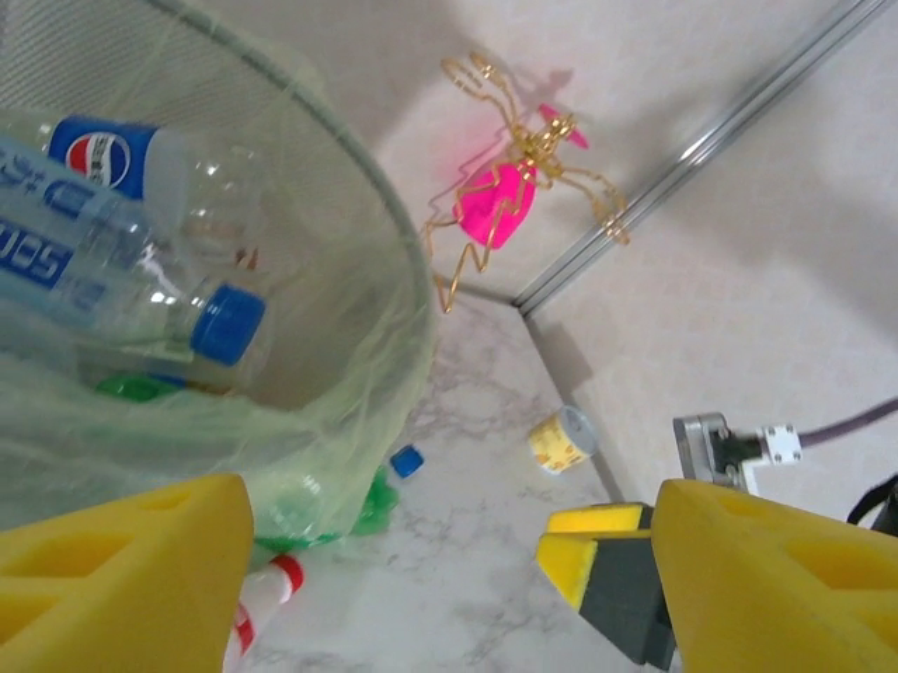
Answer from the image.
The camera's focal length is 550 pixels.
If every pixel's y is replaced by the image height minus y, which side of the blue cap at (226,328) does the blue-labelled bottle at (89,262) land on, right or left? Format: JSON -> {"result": "left"}
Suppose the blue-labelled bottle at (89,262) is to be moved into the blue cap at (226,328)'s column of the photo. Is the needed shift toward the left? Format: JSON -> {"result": "no"}
